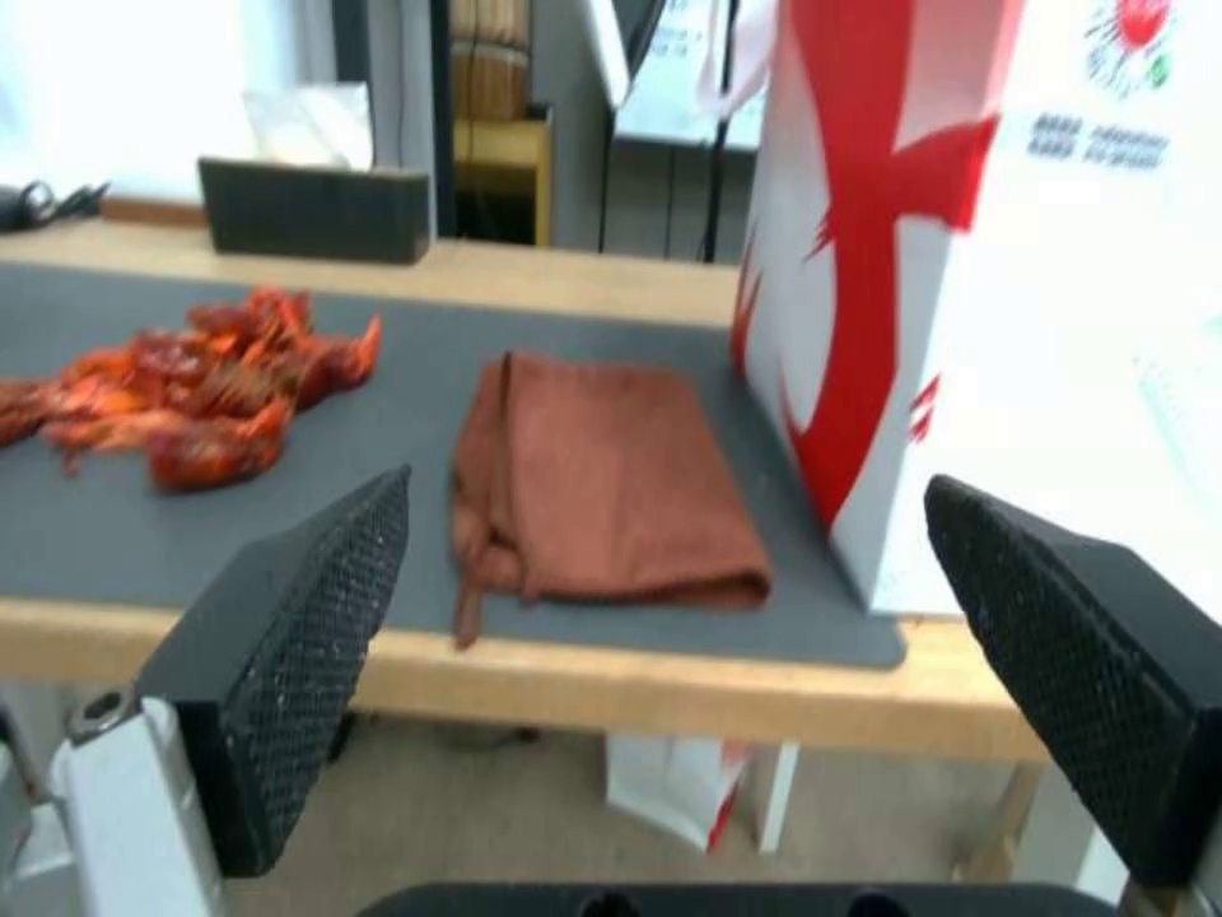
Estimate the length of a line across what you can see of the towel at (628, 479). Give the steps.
Real size ≈ 16.6 cm
Edges: (450, 504), (730, 466)
Size in the image = √((730 - 450)² + (504 - 466)²) = 283 px
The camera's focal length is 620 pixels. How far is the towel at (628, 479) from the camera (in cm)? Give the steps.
Distance from the camera = focal length · real size / size in the image = 620 · 16.6 / 283 = 36.4 cm
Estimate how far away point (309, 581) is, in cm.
8.4
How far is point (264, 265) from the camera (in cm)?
71.5
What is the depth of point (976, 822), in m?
1.168
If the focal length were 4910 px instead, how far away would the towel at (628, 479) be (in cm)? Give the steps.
Distance from the camera = focal length · real size / size in the image = 4910 · 16.6 / 283 = 288.0 cm
